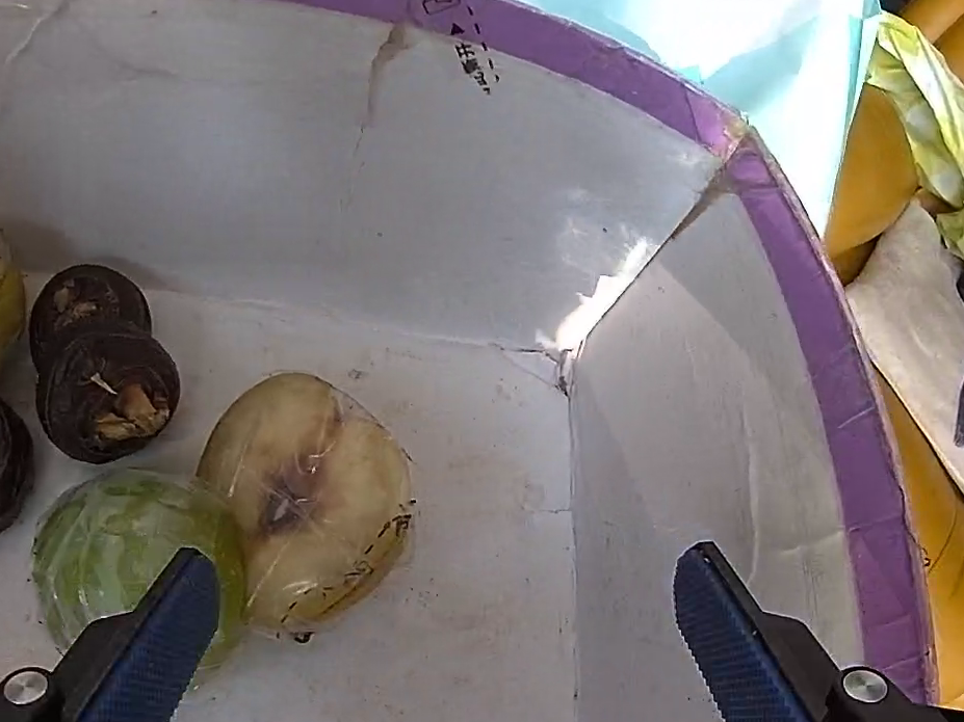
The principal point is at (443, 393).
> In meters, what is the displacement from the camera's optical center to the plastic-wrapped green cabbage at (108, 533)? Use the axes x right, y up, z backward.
-0.077, -0.033, -0.126
